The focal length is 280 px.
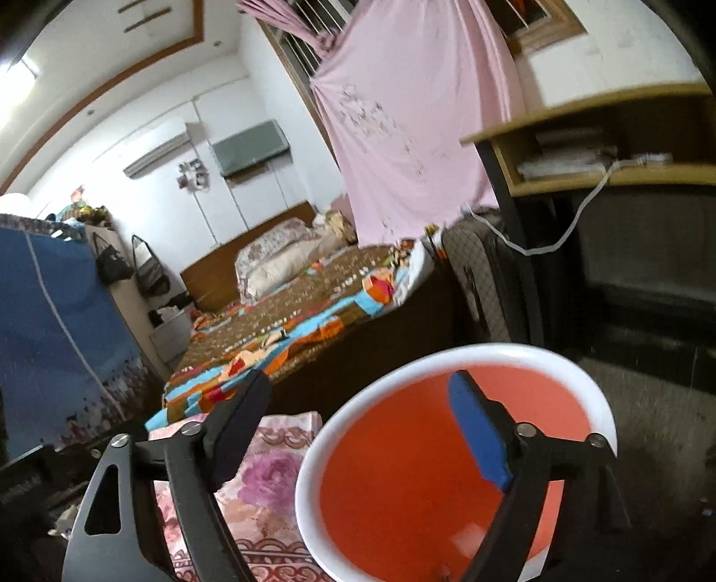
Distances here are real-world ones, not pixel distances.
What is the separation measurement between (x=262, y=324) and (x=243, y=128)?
7.453 ft

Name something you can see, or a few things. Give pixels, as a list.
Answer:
- blue wardrobe (53,340)

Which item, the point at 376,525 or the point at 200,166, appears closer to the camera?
the point at 376,525

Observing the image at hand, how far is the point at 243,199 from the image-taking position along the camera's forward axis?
2435mm

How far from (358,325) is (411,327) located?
0.161 m

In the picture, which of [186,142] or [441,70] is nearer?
[441,70]

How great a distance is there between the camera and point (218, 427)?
0.072 m

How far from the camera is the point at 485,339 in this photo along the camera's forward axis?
2.636ft

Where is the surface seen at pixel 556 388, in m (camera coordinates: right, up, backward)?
(0.191, -0.092, -0.202)

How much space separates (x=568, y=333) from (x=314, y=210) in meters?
2.439

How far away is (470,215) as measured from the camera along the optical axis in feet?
2.449

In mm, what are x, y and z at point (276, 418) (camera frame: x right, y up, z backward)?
(-106, -164, -320)

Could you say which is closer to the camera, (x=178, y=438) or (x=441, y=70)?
(x=178, y=438)

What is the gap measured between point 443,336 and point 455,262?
0.753 feet

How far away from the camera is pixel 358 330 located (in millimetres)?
708

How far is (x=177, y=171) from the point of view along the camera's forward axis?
2.121 meters

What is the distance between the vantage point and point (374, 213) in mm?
1671

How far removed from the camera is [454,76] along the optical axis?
0.726 metres
